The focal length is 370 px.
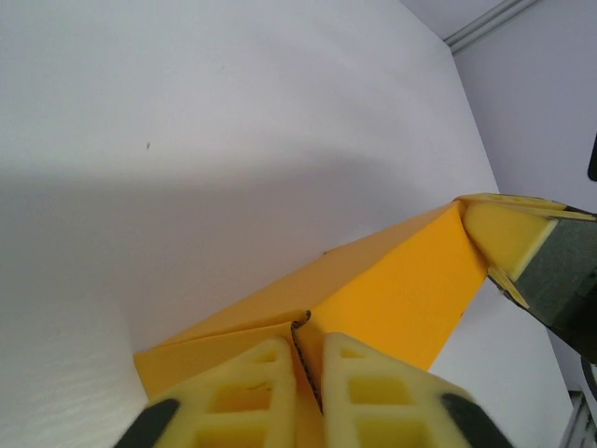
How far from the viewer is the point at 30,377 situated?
125 millimetres

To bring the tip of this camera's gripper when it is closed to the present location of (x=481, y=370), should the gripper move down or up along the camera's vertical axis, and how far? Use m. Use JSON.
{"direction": "down", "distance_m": 0.123}

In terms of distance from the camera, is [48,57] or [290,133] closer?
[48,57]

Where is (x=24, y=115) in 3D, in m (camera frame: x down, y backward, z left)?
(-0.044, -0.146, 0.109)

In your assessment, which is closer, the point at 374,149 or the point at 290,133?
the point at 290,133

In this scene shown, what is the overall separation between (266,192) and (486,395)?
0.333 m

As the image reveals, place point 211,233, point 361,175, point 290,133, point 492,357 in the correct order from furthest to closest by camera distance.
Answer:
point 492,357 → point 361,175 → point 290,133 → point 211,233

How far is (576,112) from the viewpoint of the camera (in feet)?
2.031

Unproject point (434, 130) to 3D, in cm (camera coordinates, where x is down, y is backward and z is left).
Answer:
(-13.1, -50.9, -19.4)

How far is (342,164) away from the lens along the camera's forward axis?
1.012ft

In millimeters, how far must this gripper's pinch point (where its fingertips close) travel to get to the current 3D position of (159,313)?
94

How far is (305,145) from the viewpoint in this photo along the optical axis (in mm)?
278

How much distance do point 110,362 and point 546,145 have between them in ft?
2.462

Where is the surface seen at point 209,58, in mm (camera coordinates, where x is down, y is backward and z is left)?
(-105, -230, 54)

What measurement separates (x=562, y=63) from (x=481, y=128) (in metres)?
0.160

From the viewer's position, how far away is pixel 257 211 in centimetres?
22.3

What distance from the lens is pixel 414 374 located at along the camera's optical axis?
70 mm

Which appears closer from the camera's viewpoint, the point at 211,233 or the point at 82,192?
the point at 82,192

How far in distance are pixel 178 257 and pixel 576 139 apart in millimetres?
713

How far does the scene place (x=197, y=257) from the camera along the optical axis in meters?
0.184

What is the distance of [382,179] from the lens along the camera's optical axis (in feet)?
1.158

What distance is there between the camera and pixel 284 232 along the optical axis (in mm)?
234

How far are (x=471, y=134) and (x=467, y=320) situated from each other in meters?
0.386

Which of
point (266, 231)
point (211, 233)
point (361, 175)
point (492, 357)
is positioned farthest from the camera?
point (492, 357)

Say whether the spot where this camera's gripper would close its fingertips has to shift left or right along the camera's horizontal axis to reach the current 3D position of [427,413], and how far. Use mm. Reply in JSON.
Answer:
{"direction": "right", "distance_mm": 19}

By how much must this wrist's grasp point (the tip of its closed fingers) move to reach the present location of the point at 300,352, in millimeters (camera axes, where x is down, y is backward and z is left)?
(-2, -1, 1)

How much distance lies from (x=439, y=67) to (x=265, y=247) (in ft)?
1.824
